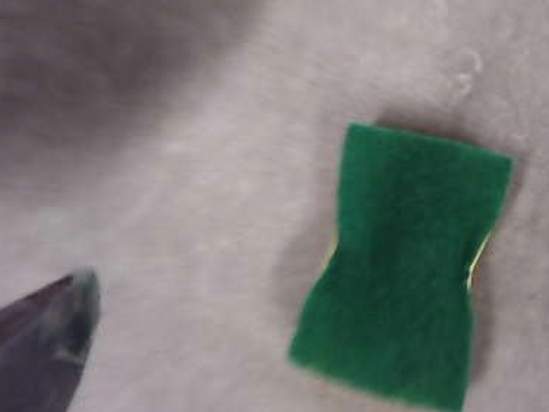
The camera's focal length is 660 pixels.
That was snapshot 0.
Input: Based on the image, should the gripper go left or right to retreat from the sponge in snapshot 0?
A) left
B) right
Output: A
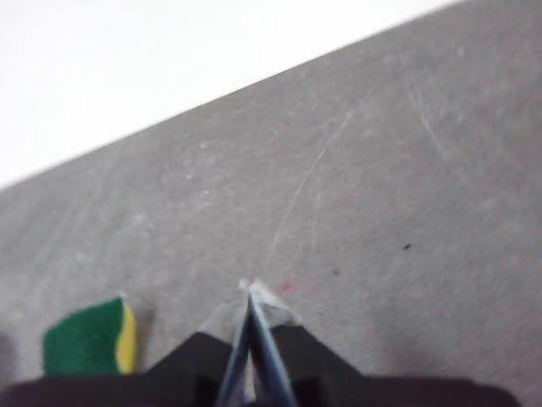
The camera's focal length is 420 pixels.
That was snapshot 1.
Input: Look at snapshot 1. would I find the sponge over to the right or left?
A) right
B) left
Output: B
